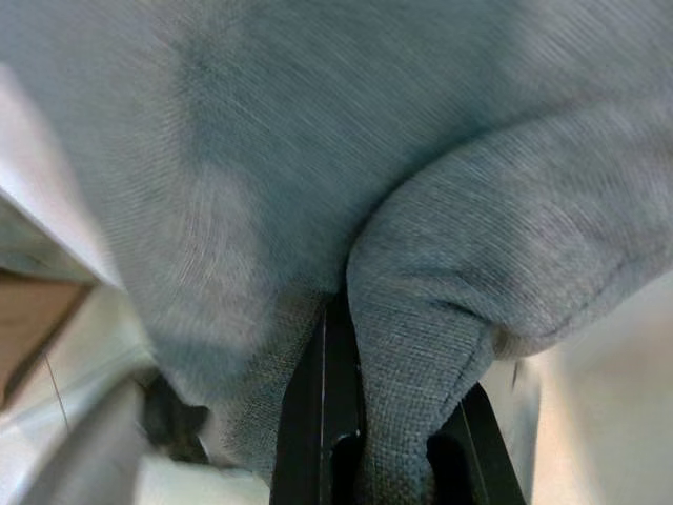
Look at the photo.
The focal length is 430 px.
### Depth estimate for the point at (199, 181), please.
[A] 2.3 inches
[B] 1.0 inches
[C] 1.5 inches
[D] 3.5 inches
[D] 3.5 inches

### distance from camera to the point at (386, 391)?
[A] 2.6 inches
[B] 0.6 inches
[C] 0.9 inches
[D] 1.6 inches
[A] 2.6 inches

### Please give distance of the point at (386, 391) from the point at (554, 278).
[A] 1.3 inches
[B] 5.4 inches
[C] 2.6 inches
[A] 1.3 inches

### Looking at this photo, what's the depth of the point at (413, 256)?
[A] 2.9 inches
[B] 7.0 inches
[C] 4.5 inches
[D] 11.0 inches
[A] 2.9 inches

